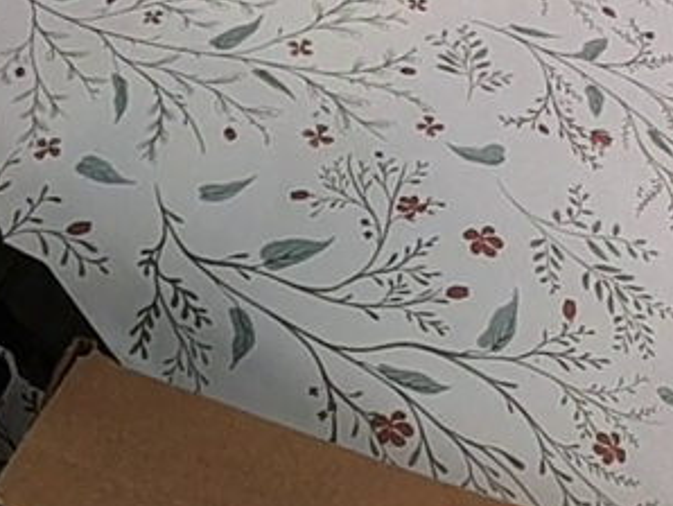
Given pixel (624,254) and pixel (143,477), return the one farther from the camera. Pixel (624,254).
What distance separates pixel (513,166) from the camera? Around 359 mm.
Tell me: pixel (310,222) or pixel (132,387), which is nearer the camera? Pixel (132,387).
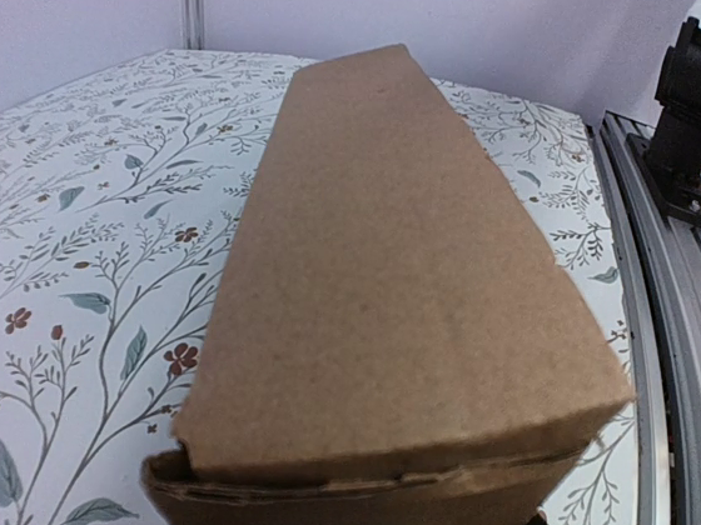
Given pixel (99,443) and pixel (694,120), return the one farther from the camera. Pixel (694,120).
What distance separates pixel (610,178) from the camera? Around 317 mm.
Tell me: pixel (615,274) or pixel (49,375), which is nearer the camera? Pixel (49,375).
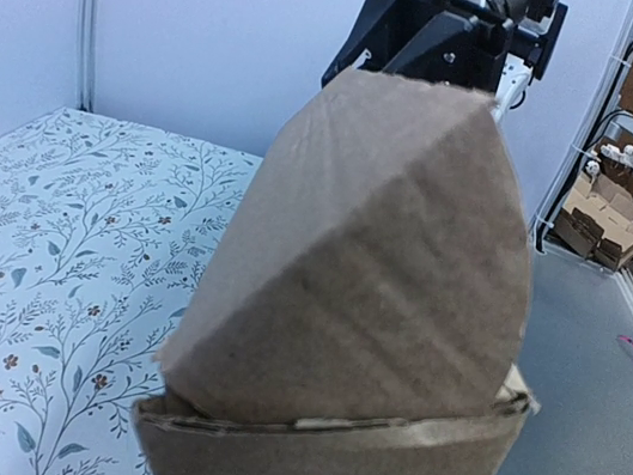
Given pixel (172,198) and pixel (70,129), return the one farther from the camera. Pixel (70,129).
What distance separates pixel (595,269) from the camera? Around 692 mm.
Tell me: pixel (172,73) or pixel (591,406), which is nearer the camera? Pixel (591,406).
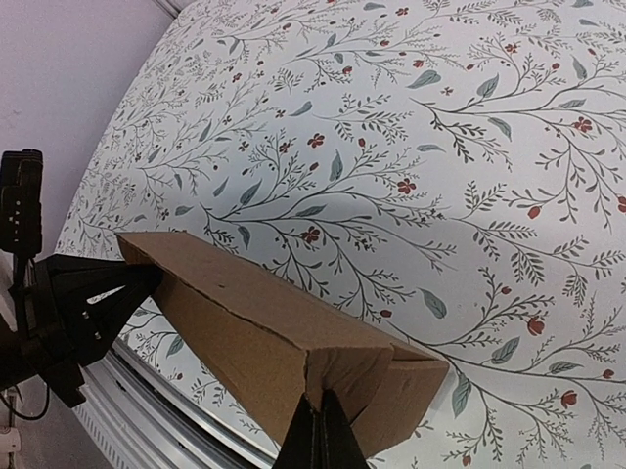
Given pixel (355,372) and pixel (418,103), return the one farther from the camera. Pixel (418,103).
What distance separates pixel (349,101) from the camera? Around 311 mm.
Tell me: pixel (86,203) or pixel (204,376), which is nearer the camera? Pixel (204,376).
